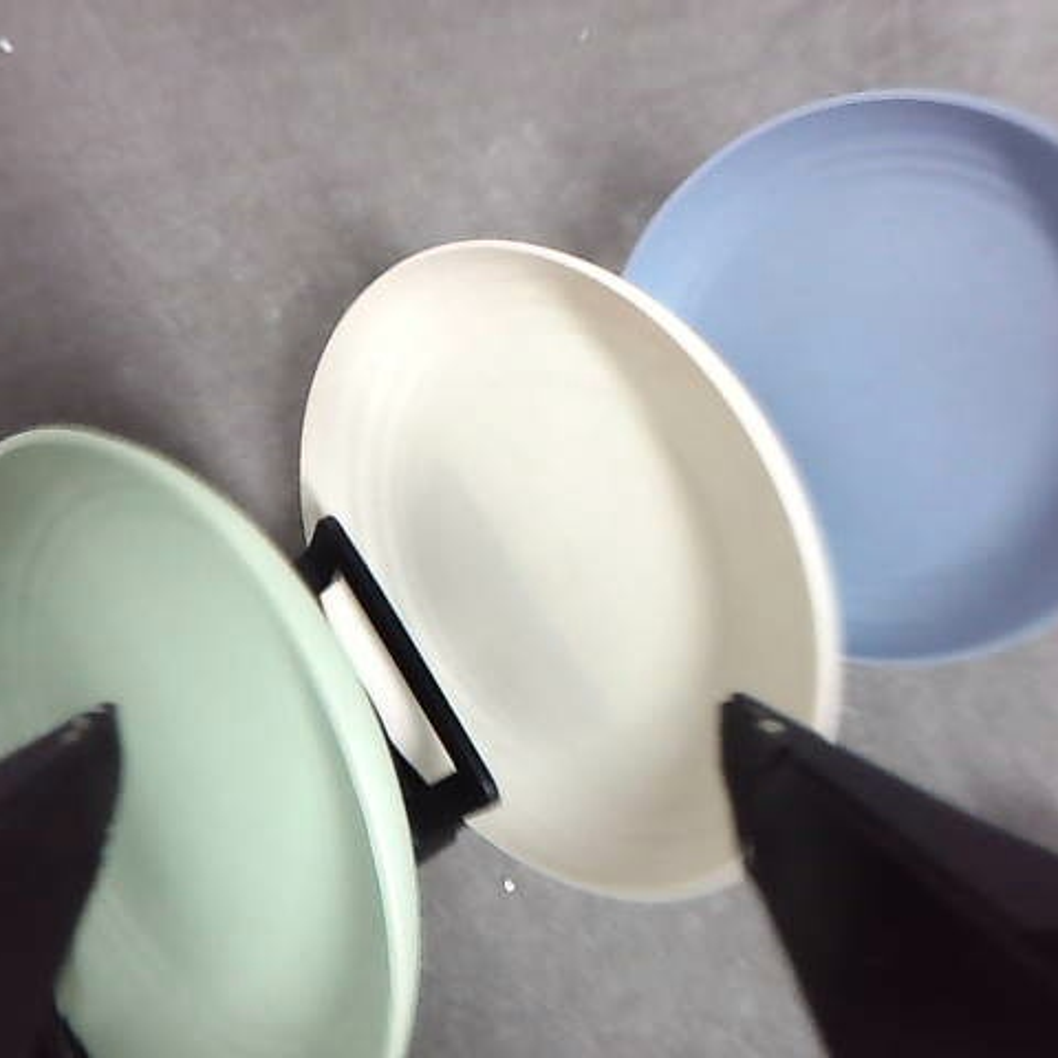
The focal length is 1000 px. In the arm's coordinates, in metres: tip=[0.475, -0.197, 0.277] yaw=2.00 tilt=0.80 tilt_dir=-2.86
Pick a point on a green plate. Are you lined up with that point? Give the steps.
Green plate: pixel (252, 924)
Spot straight below the gripper: (367, 817)
Offset right in the image ≈ -0.022 m
Offset up in the image ≈ -0.014 m
Image right, in the arm's axes = (cos(yaw), sin(yaw)) = (cos(2.00), sin(2.00)) = (-0.416, 0.909)
Image up, in the arm's axes = (-sin(yaw), cos(yaw)) = (-0.909, -0.416)
Move = offset right * image right + offset up * image up = -0.022 * (-0.416, 0.909) + (-0.014) * (-0.909, -0.416) = (0.022, -0.014) m
Goal = tip + move = (0.475, -0.197) + (0.022, -0.014) = (0.497, -0.211) m
Length of the move = sqrt(0.022^2 + (-0.014)^2) = 0.026 m
Lined up (within 0.02 m)? 0.026 >= 0.02, so no
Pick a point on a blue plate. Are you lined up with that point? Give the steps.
Blue plate: pixel (893, 254)
Spot straight below the gripper: (367, 817)
Offset right in the image ≈ 0.189 m
Offset up in the image ≈ 0.208 m
Image right, in the arm's axes = (cos(yaw), sin(yaw)) = (cos(2.00), sin(2.00)) = (-0.416, 0.909)
Image up, in the arm's axes = (-sin(yaw), cos(yaw)) = (-0.909, -0.416)
Move = offset right * image right + offset up * image up = 0.189 * (-0.416, 0.909) + 0.208 * (-0.909, -0.416) = (-0.268, 0.085) m
Goal = tip + move = (0.475, -0.197) + (-0.268, 0.085) = (0.207, -0.112) m
Length of the move = sqrt((-0.268)^2 + 0.085^2) = 0.281 m
Lined up (within 0.02 m)? 0.281 >= 0.02, so no
